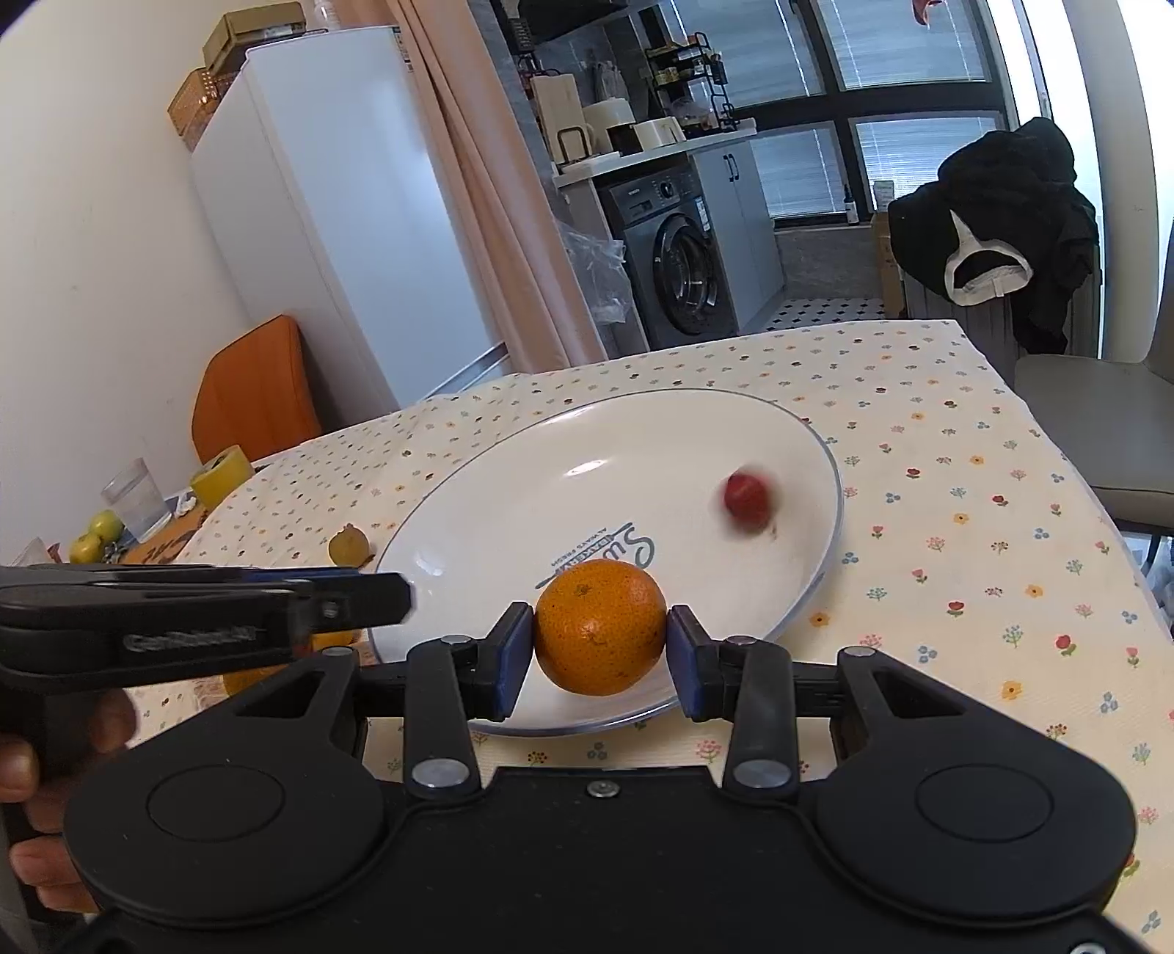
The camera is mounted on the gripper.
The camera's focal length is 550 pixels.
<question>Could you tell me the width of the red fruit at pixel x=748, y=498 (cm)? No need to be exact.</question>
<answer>2 cm</answer>
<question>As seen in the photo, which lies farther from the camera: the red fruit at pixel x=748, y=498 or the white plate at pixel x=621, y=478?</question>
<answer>the white plate</answer>
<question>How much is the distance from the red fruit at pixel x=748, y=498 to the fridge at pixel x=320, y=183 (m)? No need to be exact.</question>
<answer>1.01 m</answer>
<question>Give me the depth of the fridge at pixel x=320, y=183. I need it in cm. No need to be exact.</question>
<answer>81 cm</answer>
